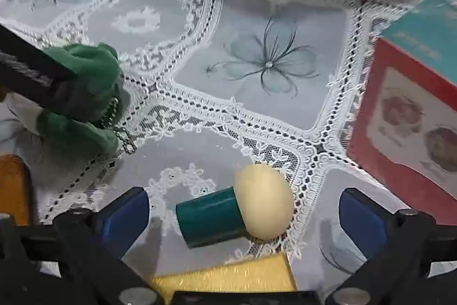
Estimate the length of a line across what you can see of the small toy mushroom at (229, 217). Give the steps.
Actual size ≈ 5.9 cm
Edges: (184, 240), (290, 187)
Size in pixels = √((290 - 184)² + (240 - 187)²) = 119 px
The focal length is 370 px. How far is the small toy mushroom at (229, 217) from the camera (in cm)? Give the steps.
Distance = focal length × actual size / size in pixels = 370 × 5.9 / 119 = 18.3 cm
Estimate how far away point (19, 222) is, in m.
0.159
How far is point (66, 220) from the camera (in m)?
0.083
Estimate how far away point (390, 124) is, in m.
0.177
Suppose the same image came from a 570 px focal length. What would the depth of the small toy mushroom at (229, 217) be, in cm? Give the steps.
Distance = focal length × actual size / size in pixels = 570 × 5.9 / 119 = 28.3 cm
